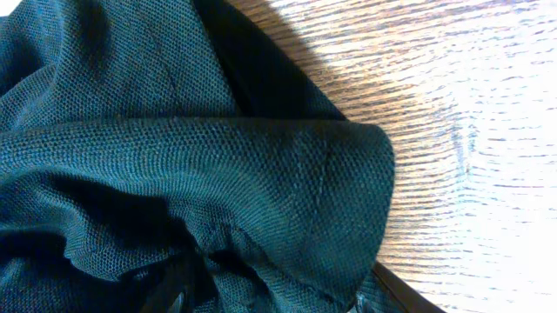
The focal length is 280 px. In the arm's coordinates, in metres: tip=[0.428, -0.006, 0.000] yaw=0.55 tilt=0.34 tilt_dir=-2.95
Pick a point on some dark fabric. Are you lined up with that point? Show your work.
Dark fabric: at (218, 156)
Spot straight below the gripper: (275, 259)
Error right in the picture ≈ -0.006 m
Error up in the picture ≈ 0.042 m
Picture right, in the arm's axes = (cos(yaw), sin(yaw)) = (cos(0.55), sin(0.55)) = (0.853, 0.523)
Picture up, in the arm's axes = (-sin(yaw), cos(yaw)) = (-0.523, 0.853)
Move = error right · picture right + error up · picture up = -0.006 · (0.853, 0.523) + 0.042 · (-0.523, 0.853) = (-0.027, 0.033) m
Goal = tip + move = (0.428, -0.006) + (-0.027, 0.033) = (0.401, 0.027) m
Length of the move = √((-0.027)² + 0.033²) = 0.043 m
Lined up (within 0.02 m)? 0.043 ≥ 0.02, so no
